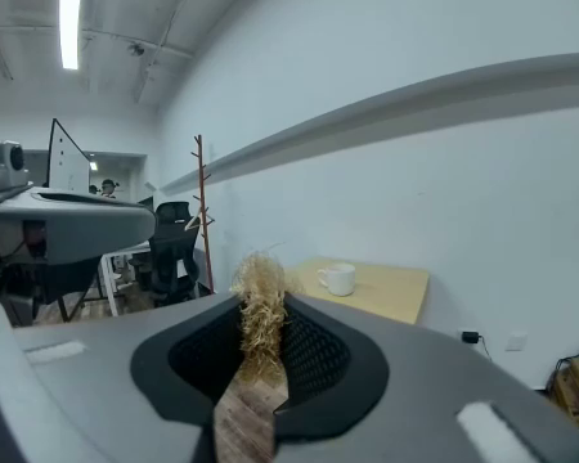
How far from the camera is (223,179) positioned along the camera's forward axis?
1678mm

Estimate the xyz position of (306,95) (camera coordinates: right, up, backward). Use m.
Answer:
(0.105, 0.680, -0.838)

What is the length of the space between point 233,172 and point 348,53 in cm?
123.1

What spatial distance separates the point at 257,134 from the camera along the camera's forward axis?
3.606 ft

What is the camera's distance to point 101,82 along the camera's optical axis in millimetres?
1652

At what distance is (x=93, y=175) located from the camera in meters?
3.82

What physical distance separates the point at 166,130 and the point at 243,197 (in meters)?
2.06

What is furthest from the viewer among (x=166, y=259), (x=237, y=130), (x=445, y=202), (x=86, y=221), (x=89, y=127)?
(x=89, y=127)

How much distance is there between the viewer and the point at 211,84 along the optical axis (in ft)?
4.50

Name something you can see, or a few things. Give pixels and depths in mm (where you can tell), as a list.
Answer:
- cup (339, 279): 641 mm
- brush (263, 310)

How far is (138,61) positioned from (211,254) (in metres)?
2.89

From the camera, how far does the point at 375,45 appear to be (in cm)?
57.4

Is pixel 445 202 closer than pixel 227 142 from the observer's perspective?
Yes

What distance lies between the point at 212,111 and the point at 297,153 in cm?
95.6

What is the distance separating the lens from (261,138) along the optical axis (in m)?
1.08

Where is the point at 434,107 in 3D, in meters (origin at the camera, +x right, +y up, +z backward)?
(0.644, 0.496, -0.638)

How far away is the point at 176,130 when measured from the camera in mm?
1989

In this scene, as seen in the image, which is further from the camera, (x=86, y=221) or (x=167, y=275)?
(x=167, y=275)
